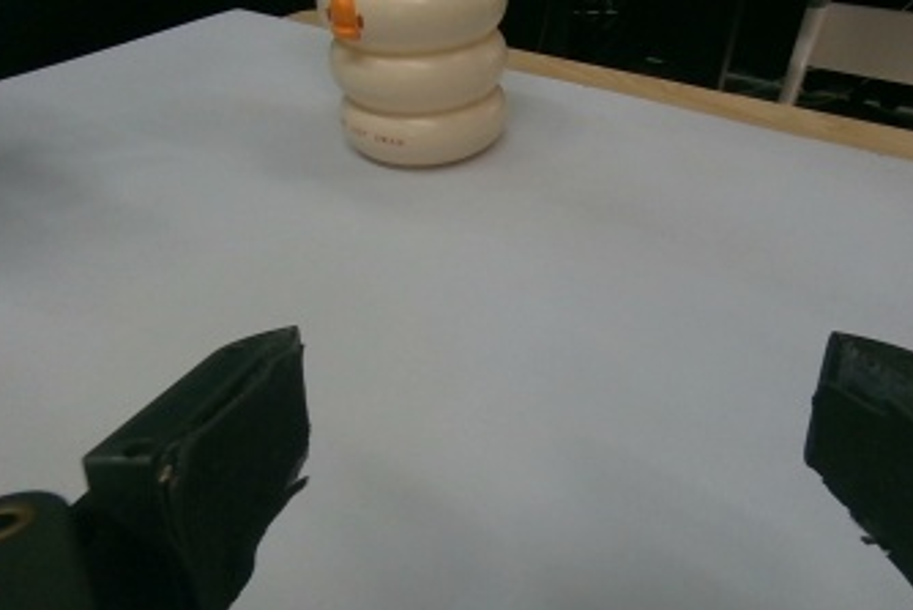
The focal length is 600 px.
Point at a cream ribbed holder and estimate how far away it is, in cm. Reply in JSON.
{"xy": [419, 47], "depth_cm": 30.2}
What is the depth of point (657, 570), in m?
0.17
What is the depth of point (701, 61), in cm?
163.8
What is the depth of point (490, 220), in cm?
30.7
